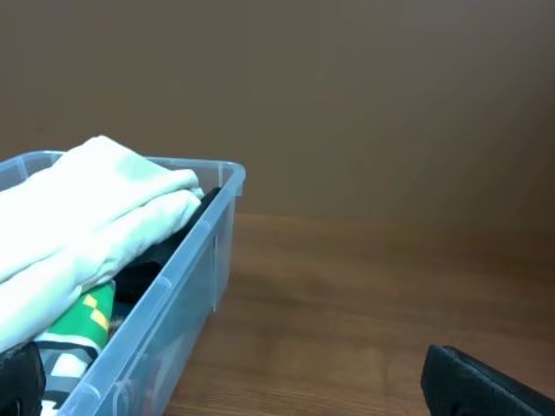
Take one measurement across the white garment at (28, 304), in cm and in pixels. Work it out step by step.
Real size ≈ 3.8 cm
Endpoints: (13, 277), (42, 329)
Size in the image = √((42 − 13)² + (329 − 277)²) = 60 px
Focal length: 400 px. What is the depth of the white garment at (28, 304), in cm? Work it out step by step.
Distance = focal length × real size ÷ size in the image = 400 × 3.8 ÷ 60 = 25.3 cm
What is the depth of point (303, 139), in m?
0.576
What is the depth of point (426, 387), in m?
0.096
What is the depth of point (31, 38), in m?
0.576
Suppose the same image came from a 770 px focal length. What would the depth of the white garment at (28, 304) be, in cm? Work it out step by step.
Distance = focal length × real size ÷ size in the image = 770 × 3.8 ÷ 60 = 48.8 cm
